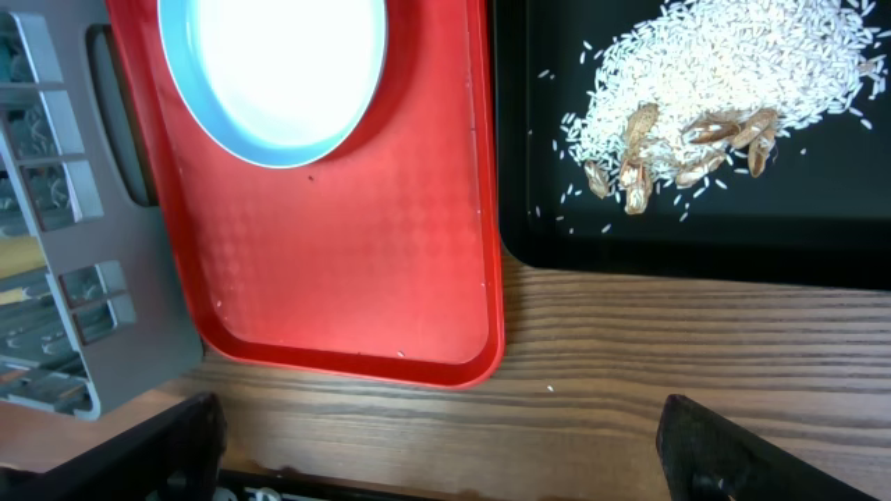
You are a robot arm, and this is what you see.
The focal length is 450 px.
the black tray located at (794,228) forward distance from tips along the approach axis: 6in.
L/R offset from the fingertips to the black tray: Right: 8in.
